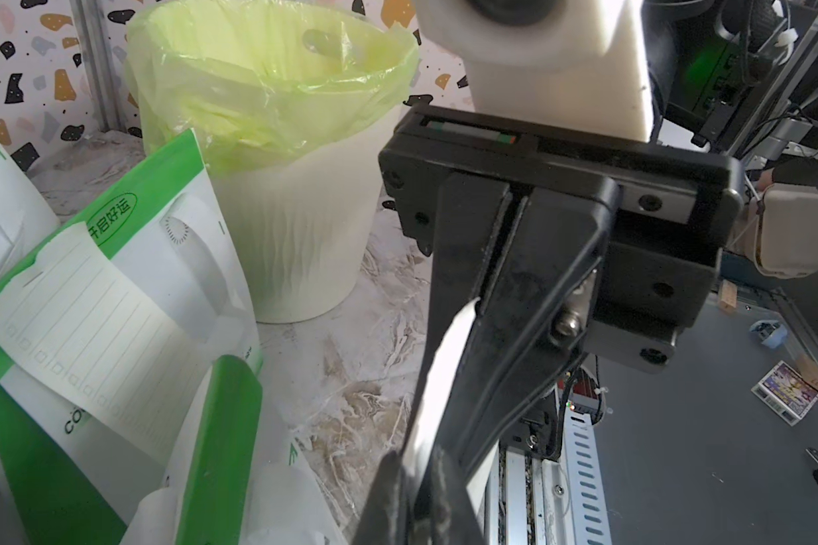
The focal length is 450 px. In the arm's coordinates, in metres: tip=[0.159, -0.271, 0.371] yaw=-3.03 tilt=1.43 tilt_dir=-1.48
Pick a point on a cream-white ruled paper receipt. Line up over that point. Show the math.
Cream-white ruled paper receipt: pixel (74, 323)
Where the gripper would land: (423, 475)
Offset right in the picture: about -0.170 m
Offset up in the picture: about 0.120 m
Picture right, in the arm's axes = (cos(yaw), sin(yaw)) = (cos(-3.03), sin(-3.03)) = (-0.994, -0.111)
Picture up, in the arm's axes = (-sin(yaw), cos(yaw)) = (0.111, -0.994)
Move = offset right * picture right + offset up * picture up = -0.170 * (-0.994, -0.111) + 0.120 * (0.111, -0.994) = (0.182, -0.100) m
Target = tip + move = (0.159, -0.271) + (0.182, -0.100) = (0.341, -0.371) m
Length of the move = sqrt(0.182^2 + (-0.100)^2) = 0.208 m
Already lined up (within 0.02 m)? 0.208 >= 0.02, so no
